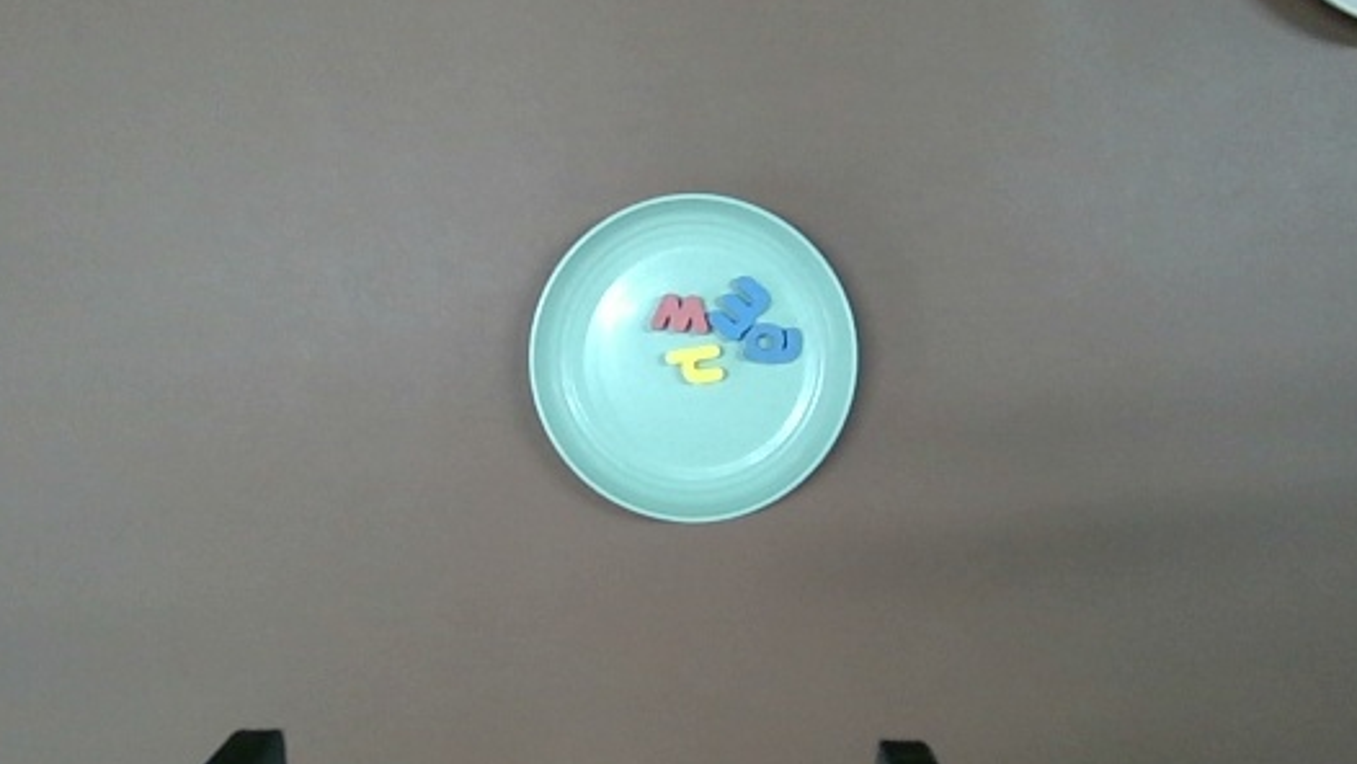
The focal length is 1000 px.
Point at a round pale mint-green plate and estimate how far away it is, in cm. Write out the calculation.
Position in the image: (679, 450)
Edge pixels: (692, 194), (692, 520)
Size in pixels = 520 - 194 = 326 px
Actual size ≈ 19.9 cm
Distance from the camera = focal length * actual size / size in pixels = 1000 * 19.9 / 326 = 61.0 cm
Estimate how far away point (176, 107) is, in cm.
63.5
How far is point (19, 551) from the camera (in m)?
0.669
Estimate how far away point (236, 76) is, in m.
0.631
